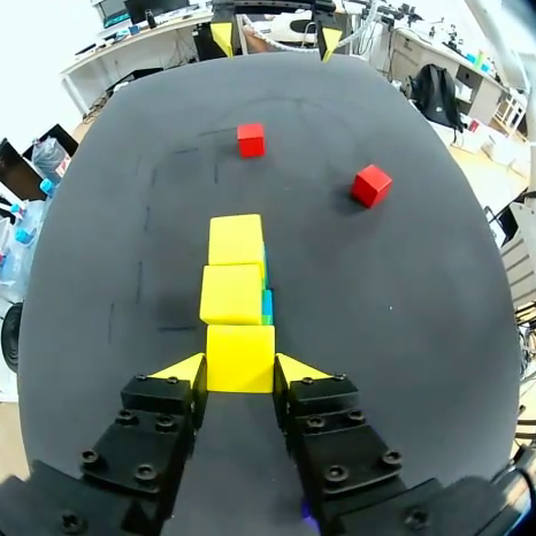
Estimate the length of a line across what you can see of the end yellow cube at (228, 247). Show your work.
Actual size ≈ 3.1 cm
Endpoints: (208, 247), (262, 247)
Size in pixels = 262 − 208 = 54 px
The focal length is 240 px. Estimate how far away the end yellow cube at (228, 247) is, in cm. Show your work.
Depth = focal length × actual size / size in pixels = 240 × 3.1 / 54 = 13.8 cm
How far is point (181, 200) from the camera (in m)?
0.268
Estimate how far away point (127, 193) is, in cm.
28.8
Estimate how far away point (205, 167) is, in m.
0.285
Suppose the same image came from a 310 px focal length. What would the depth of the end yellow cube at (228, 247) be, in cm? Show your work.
Depth = focal length × actual size / size in pixels = 310 × 3.1 / 54 = 17.8 cm
